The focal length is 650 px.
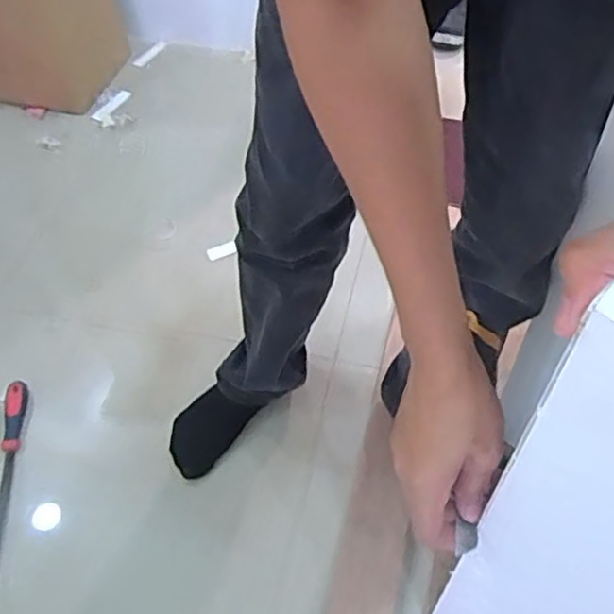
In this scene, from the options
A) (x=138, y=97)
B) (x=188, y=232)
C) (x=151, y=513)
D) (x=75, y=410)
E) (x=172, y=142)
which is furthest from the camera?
(x=138, y=97)

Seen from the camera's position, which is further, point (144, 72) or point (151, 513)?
point (144, 72)

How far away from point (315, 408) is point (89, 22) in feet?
3.278

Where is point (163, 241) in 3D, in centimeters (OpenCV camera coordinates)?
(-26.2, -12.0, 118.7)

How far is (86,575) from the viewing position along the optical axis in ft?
2.747

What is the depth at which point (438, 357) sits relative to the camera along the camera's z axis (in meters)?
0.394

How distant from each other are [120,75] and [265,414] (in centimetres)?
97.9

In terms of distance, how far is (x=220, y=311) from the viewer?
1.075 m

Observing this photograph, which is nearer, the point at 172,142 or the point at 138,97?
the point at 172,142

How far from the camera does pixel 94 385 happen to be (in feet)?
3.323

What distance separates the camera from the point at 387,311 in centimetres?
105.5

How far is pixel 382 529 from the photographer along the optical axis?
2.735 ft

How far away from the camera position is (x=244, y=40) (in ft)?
5.156

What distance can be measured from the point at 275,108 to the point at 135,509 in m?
0.590

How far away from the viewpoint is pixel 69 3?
1321 millimetres

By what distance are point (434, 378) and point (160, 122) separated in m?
1.135

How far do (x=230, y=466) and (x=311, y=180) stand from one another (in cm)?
47.9

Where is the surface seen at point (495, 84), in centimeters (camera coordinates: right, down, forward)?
(15.6, -18.4, 53.1)

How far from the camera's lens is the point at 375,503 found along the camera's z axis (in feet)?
2.813

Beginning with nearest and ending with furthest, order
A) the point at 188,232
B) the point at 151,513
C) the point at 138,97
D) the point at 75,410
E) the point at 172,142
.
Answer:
the point at 151,513 → the point at 75,410 → the point at 188,232 → the point at 172,142 → the point at 138,97

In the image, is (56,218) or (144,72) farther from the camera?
(144,72)

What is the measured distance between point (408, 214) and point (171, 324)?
2.572 feet

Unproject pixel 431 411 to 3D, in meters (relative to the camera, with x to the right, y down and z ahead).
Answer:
(0.077, 0.065, 0.404)
